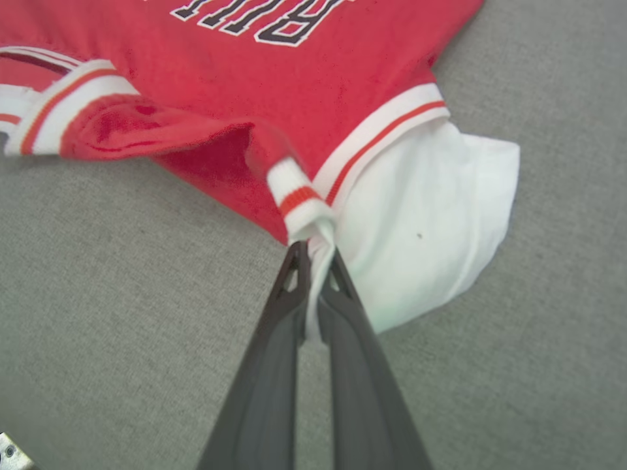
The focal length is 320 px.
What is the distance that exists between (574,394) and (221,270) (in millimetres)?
174

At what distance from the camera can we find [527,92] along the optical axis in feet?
0.590

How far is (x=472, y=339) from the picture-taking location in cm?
14.8

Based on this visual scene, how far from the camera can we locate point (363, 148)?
0.148 meters

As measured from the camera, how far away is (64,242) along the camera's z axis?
177 mm

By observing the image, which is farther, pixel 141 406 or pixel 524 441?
pixel 141 406

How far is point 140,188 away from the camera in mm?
178

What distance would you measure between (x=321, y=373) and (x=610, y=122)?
0.685ft

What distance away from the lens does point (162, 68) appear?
0.184 m

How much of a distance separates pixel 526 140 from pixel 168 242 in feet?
0.660

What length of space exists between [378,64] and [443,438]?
18.8 centimetres

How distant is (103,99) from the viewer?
0.542ft

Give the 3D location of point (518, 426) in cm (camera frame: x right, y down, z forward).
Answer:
(9.0, 8.5, 13.8)

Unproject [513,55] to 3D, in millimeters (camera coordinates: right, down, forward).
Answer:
(121, -109, 188)

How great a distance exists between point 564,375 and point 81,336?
9.43 inches

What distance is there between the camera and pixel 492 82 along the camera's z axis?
18.2 centimetres

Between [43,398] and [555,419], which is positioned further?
[43,398]

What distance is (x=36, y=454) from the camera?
155 millimetres

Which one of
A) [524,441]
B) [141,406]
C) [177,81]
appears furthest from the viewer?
[177,81]

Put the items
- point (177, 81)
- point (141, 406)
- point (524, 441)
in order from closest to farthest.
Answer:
point (524, 441) < point (141, 406) < point (177, 81)

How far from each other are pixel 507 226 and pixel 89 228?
0.729 feet

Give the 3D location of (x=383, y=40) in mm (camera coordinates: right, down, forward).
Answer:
(39, -110, 178)
